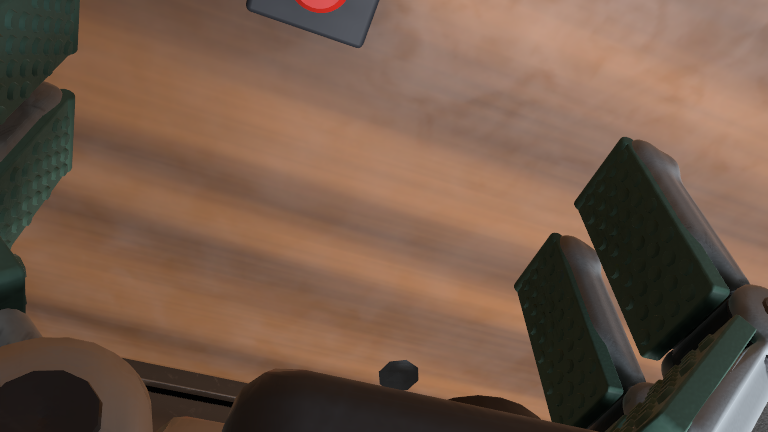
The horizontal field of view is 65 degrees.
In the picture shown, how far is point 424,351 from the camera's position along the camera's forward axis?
48.7 cm

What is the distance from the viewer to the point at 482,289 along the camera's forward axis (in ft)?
1.45

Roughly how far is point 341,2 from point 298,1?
0.062 feet

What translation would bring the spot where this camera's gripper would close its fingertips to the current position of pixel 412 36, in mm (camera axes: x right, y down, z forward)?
(24, -79, 181)

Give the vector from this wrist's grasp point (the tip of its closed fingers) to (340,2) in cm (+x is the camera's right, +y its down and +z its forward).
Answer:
(-1.0, -8.0, 13.2)

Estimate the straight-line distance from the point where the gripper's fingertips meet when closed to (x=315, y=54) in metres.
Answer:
0.20

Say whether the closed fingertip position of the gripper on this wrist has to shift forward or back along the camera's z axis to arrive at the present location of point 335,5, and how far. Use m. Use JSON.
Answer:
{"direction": "forward", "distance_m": 0.132}

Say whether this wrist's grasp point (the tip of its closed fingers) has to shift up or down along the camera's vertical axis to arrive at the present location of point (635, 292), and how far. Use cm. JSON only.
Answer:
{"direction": "down", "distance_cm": 2.9}

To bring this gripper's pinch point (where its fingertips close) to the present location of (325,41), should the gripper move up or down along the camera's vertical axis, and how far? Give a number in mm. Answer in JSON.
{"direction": "up", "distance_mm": 77}

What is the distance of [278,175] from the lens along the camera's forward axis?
374 mm

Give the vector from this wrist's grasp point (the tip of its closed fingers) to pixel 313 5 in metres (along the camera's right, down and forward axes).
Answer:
(-0.022, -0.078, 0.131)

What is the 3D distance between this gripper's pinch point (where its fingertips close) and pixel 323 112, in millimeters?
217

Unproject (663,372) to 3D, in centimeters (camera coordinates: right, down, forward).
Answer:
(5.0, 2.8, 10.9)

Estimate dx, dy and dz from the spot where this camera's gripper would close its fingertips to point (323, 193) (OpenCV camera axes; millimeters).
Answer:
(-29, 0, 248)

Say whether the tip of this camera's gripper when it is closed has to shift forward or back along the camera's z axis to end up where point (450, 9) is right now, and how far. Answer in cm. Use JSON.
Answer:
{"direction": "forward", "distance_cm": 17.2}

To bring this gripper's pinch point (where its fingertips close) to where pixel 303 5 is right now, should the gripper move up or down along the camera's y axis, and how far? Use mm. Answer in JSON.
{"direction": "up", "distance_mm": 79}

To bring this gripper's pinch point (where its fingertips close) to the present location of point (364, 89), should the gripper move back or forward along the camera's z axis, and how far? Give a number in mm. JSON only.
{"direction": "forward", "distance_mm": 201}

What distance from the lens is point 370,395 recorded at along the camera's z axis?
0.03m
